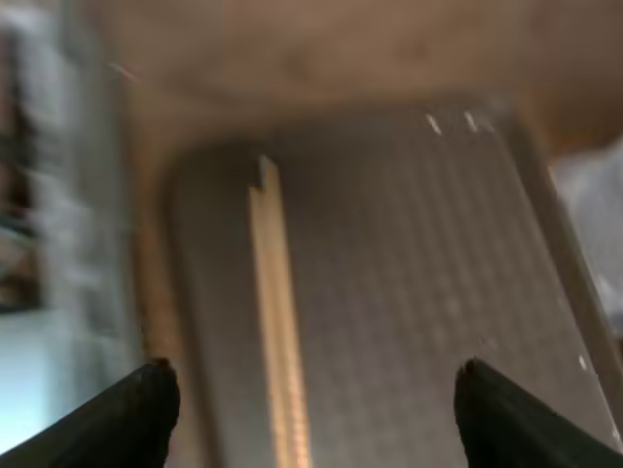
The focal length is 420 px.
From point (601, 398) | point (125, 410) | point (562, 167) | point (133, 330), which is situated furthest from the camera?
point (562, 167)

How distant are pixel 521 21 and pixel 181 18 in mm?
301

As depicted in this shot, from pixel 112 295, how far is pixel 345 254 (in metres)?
0.157

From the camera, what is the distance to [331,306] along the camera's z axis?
298 millimetres

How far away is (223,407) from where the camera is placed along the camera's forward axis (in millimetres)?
271

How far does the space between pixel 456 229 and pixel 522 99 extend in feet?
0.450

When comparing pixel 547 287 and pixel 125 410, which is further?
pixel 547 287

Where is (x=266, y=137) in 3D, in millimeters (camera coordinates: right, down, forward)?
(-34, -74, 324)

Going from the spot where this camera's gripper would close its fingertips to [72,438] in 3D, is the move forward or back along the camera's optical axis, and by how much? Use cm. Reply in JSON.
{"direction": "back", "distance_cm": 3.3}

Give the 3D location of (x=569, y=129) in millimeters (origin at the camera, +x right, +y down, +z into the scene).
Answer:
(220, -89, 359)

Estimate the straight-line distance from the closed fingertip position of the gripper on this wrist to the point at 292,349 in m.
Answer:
0.197

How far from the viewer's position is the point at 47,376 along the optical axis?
0.167 m

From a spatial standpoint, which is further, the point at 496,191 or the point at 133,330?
the point at 496,191

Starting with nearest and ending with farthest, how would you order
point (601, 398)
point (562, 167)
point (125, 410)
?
point (125, 410)
point (601, 398)
point (562, 167)

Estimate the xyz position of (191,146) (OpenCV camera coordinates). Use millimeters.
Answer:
(-90, -65, 314)

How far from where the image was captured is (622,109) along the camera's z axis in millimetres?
371

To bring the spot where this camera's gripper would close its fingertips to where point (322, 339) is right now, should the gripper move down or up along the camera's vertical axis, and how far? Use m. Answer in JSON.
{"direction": "down", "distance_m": 0.039}

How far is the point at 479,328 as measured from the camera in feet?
1.004

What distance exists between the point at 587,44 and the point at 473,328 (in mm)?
289

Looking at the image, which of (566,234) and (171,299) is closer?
(171,299)

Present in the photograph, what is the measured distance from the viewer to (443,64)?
0.359 meters

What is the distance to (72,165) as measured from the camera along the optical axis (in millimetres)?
230

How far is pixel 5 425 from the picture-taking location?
15.1 centimetres

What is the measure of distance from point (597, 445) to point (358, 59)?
340 mm

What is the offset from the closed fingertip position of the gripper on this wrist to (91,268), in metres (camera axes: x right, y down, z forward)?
(-0.119, -0.015, 0.133)

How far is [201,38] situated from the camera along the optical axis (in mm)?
340
